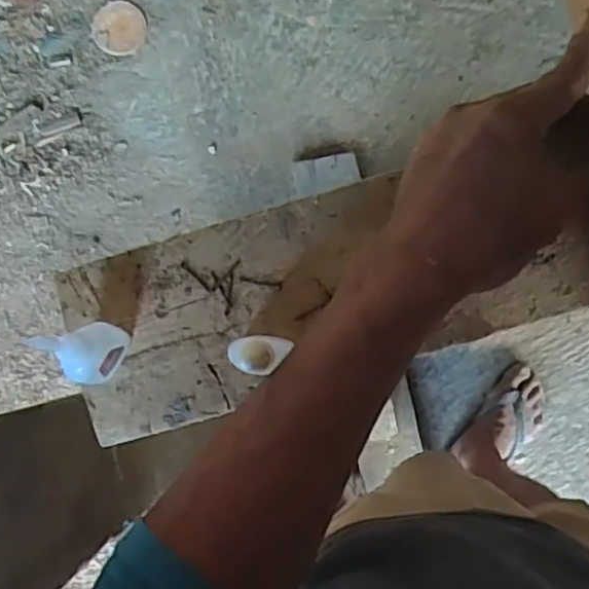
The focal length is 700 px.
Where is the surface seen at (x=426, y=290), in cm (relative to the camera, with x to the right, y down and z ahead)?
(6.0, -0.2, 31.8)

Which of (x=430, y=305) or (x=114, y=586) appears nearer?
(x=114, y=586)

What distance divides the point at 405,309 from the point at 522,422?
963mm

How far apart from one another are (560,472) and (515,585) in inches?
35.86

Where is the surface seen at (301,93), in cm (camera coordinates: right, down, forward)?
(1.3, -36.3, 126.3)

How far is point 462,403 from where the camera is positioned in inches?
48.59

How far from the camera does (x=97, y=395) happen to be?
0.406m

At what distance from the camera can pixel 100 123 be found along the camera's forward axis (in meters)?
1.280

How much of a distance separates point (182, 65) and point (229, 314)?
3.299 ft

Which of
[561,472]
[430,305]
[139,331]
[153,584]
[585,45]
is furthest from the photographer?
[561,472]

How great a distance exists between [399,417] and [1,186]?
81.0 centimetres

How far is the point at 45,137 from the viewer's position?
4.142 ft

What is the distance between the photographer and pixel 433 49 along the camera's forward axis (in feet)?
4.159

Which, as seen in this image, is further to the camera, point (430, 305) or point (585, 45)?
point (585, 45)

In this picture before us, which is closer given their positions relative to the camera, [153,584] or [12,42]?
[153,584]

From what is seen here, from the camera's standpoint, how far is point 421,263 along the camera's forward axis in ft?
1.047

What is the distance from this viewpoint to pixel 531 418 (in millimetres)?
1197

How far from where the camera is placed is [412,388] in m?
1.243

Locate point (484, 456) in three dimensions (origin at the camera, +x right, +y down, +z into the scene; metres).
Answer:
(0.303, 0.259, 1.104)

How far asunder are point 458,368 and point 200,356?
911 mm

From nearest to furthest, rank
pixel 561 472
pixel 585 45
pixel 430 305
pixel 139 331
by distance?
pixel 430 305 < pixel 585 45 < pixel 139 331 < pixel 561 472

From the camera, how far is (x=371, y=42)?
1.266 metres

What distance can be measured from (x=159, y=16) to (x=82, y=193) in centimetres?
36.4
